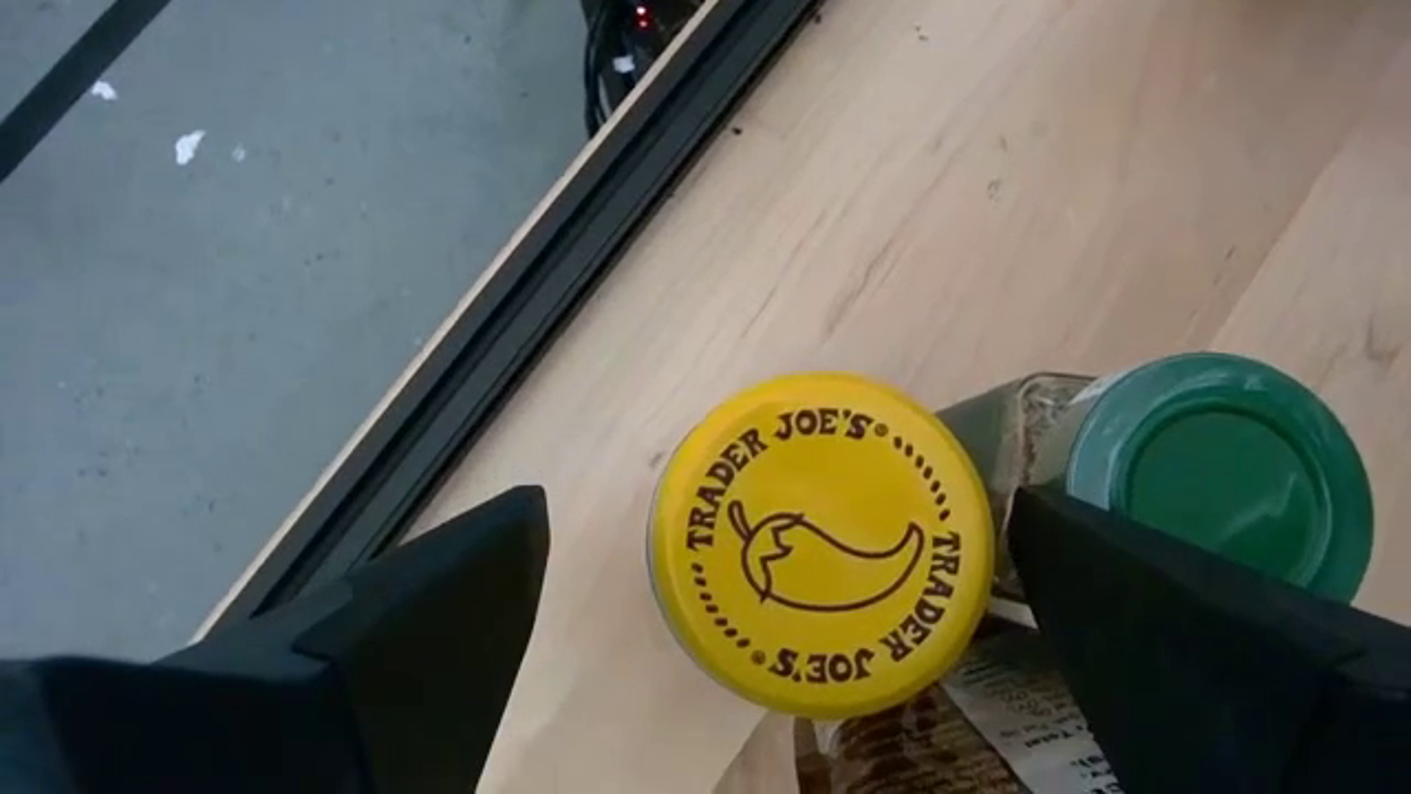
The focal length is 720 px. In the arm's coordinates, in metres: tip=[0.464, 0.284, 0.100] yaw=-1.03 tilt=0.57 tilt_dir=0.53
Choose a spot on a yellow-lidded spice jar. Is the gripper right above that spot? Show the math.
Yellow-lidded spice jar: pixel (821, 543)
Going straight down, the gripper lands at: (777, 529)
Gap right in the image ≈ 0.004 m
Gap up in the image ≈ -0.003 m
Image right, in the arm's axes = (cos(yaw), sin(yaw)) = (cos(-1.03), sin(-1.03)) = (0.515, -0.857)
Image up, in the arm's axes = (-sin(yaw), cos(yaw)) = (0.857, 0.515)
Move = gap right × image right + gap up × image up = 0.004 × (0.515, -0.857) + (-0.003) × (0.857, 0.515) = (-0.001, -0.005) m
Target = tip + move = (0.464, 0.284) + (-0.001, -0.005) = (0.463, 0.279) m
Distance to move = √((-0.001)² + (-0.005)²) = 0.005 m
Lined up (within 0.02 m)? 0.005 < 0.02, so yes
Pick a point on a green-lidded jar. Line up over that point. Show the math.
Green-lidded jar: pixel (1218, 462)
Going straight down, the gripper lands at: (777, 529)
Gap right in the image ≈ 0.058 m
Gap up in the image ≈ 0.009 m
Image right, in the arm's axes = (cos(yaw), sin(yaw)) = (cos(-1.03), sin(-1.03)) = (0.515, -0.857)
Image up, in the arm's axes = (-sin(yaw), cos(yaw)) = (0.857, 0.515)
Move = gap right × image right + gap up × image up = 0.058 × (0.515, -0.857) + 0.009 × (0.857, 0.515) = (0.038, -0.045) m
Target = tip + move = (0.464, 0.284) + (0.038, -0.045) = (0.502, 0.239) m
Distance to move = √(0.038² + (-0.045)²) = 0.059 m
Lined up before the move (within 0.02 m)? 0.059 ≥ 0.02, so no
